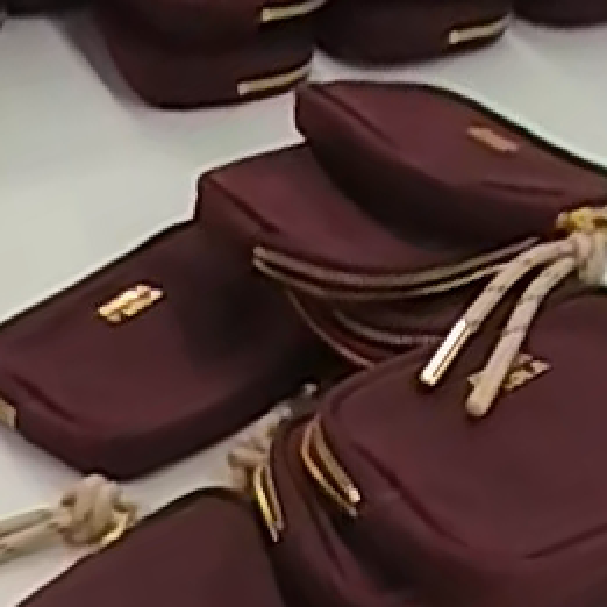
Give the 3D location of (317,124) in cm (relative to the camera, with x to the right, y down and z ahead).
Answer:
(0.5, -6.1, 47.7)

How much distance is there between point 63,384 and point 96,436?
0.04 m

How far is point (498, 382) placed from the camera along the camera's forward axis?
379mm

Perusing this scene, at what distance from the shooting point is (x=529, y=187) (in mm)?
451

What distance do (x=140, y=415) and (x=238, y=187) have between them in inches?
3.32

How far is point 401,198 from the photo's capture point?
17.31 inches

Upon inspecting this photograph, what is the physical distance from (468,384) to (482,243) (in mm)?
78

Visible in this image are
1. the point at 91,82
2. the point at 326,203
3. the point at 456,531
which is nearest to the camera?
the point at 456,531

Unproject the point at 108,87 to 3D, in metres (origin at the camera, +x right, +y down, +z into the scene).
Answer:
(-0.089, -0.098, 0.626)

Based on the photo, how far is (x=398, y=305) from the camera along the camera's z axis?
42.2 centimetres

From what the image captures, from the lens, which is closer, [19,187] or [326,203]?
[326,203]

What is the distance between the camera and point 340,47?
627mm

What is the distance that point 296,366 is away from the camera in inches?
17.37

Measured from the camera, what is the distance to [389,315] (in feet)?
1.39

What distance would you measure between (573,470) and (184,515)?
10.5 centimetres

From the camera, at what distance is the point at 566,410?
14.80 inches

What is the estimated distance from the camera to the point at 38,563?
0.39m

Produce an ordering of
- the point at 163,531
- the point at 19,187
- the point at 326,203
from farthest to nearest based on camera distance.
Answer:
the point at 19,187 → the point at 326,203 → the point at 163,531

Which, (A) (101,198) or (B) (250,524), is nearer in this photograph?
(B) (250,524)

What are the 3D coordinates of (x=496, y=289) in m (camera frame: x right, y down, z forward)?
(0.056, -0.004, 0.403)

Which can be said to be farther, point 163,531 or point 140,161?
point 140,161

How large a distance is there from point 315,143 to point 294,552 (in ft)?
0.54
